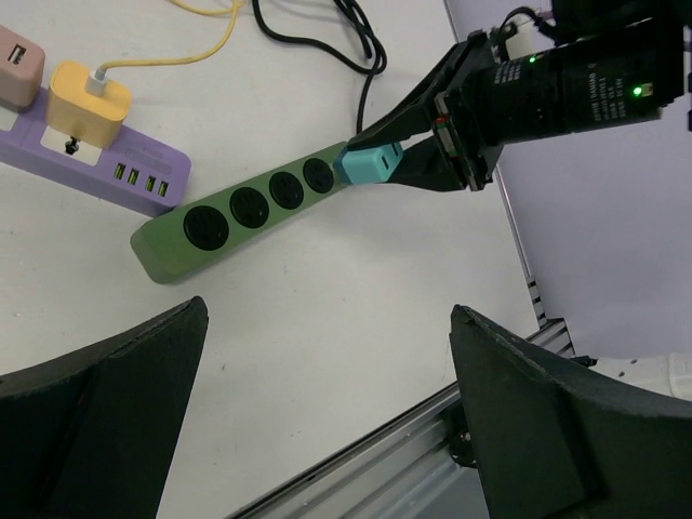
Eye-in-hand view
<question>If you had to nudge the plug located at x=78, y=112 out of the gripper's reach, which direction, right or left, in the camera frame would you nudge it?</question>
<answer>Left.</answer>
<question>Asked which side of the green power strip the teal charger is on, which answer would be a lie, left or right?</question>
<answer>Left.</answer>
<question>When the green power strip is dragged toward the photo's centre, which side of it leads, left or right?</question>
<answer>Right.</answer>
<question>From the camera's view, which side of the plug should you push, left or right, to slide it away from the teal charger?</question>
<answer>Right.</answer>
